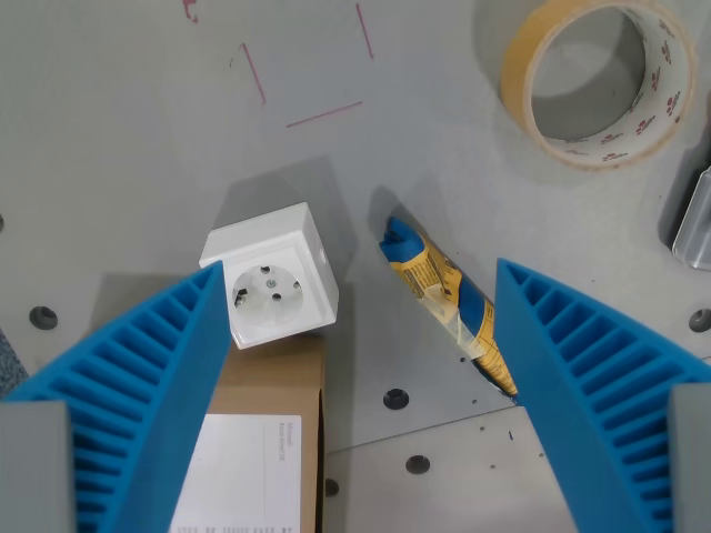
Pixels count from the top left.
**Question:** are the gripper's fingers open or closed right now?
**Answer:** the gripper is open, with its two blue fingers wide apart.

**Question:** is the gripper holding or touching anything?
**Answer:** it doesn't look like it's holding anything.

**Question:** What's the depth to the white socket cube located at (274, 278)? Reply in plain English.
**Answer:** The camera sees the white socket cube located at (274, 278) at a depth of 387mm.

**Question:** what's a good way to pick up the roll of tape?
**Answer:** pinch the ring's wall, one finger inside

